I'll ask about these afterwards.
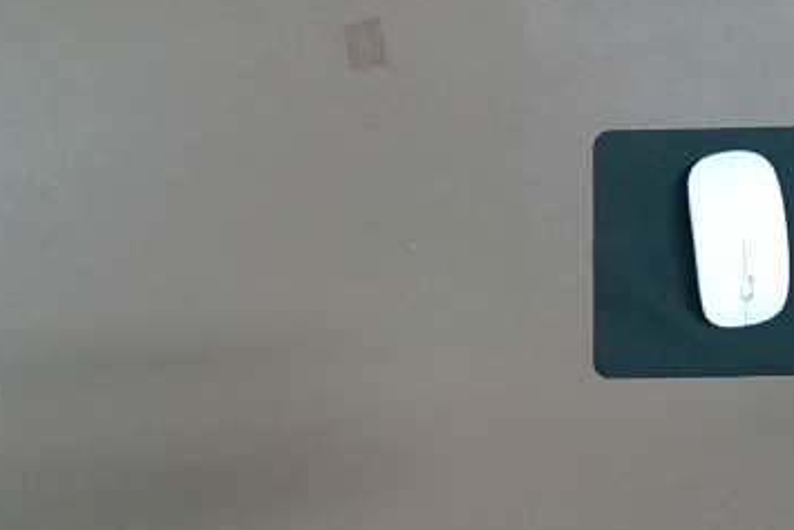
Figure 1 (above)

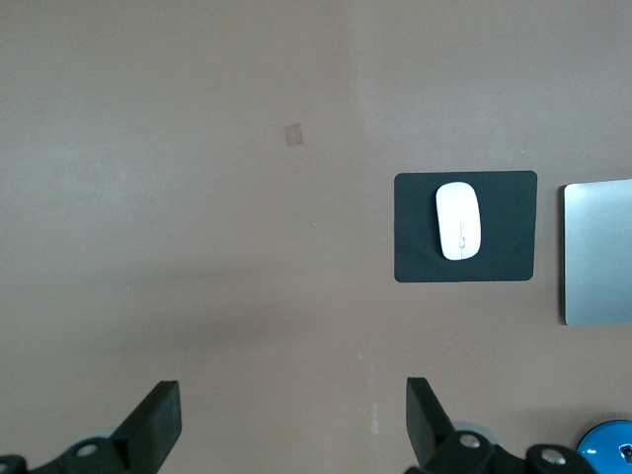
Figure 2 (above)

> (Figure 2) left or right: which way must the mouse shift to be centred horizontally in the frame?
Left
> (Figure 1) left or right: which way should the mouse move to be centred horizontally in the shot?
Left
